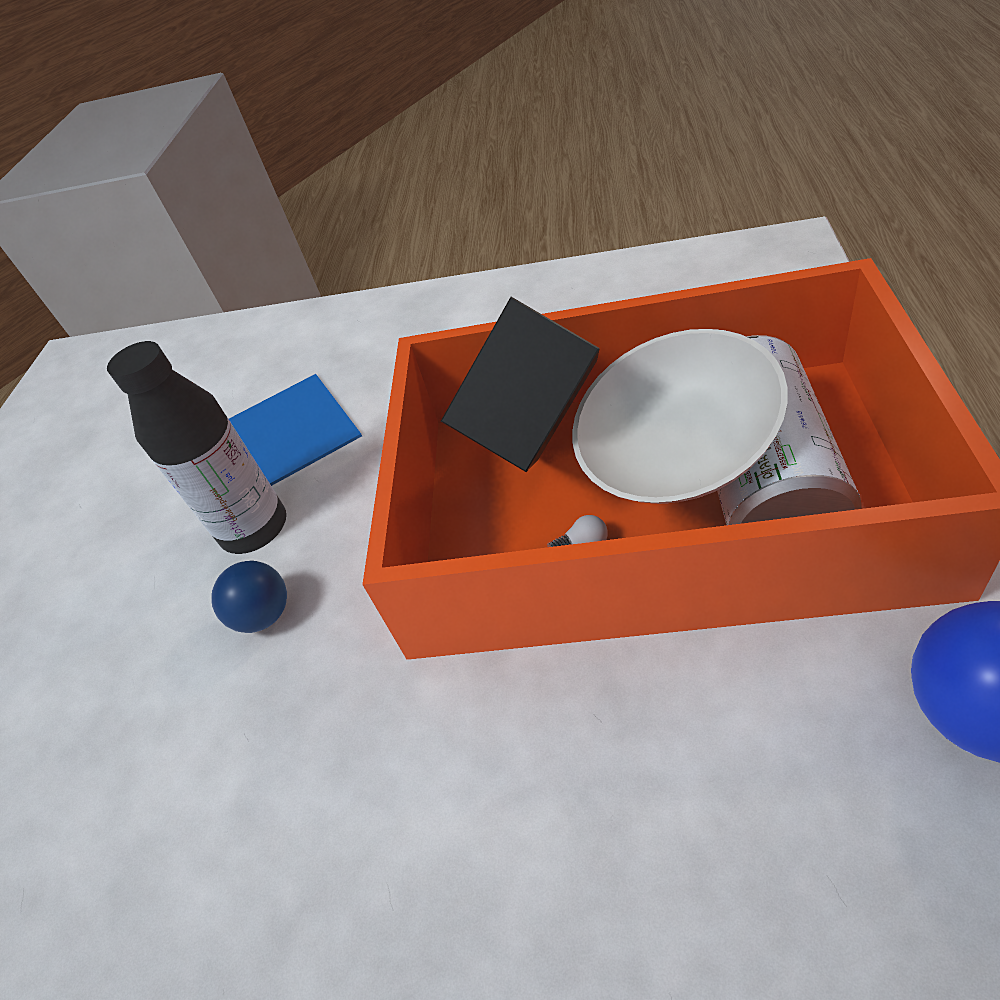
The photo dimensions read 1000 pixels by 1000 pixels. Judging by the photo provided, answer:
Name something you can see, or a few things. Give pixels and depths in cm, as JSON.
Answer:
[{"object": "tile", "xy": [294, 429], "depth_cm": 56.4}, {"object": "bowl", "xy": [680, 416], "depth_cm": 41.0}]

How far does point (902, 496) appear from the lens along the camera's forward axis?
16.34 inches

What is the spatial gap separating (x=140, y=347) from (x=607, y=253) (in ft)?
1.317

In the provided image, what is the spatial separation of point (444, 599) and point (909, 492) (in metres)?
0.269

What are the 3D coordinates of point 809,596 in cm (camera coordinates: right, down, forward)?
(15.5, 4.8, 36.6)

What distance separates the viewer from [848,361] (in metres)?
0.483

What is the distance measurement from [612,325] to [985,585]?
25.3cm

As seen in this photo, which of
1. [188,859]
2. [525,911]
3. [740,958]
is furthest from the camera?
[188,859]

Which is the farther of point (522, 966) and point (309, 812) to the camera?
point (309, 812)

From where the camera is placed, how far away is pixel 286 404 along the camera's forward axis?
1.926 feet

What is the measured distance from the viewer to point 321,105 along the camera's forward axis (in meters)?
3.015

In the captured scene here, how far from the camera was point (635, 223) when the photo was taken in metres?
2.327

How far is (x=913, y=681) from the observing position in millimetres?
319

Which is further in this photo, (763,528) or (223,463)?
(223,463)

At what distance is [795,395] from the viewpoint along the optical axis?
0.396 meters

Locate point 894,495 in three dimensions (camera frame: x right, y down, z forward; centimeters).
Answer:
(22.5, -0.3, 41.7)

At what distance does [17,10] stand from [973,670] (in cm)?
284.7

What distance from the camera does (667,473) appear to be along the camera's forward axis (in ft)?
1.291
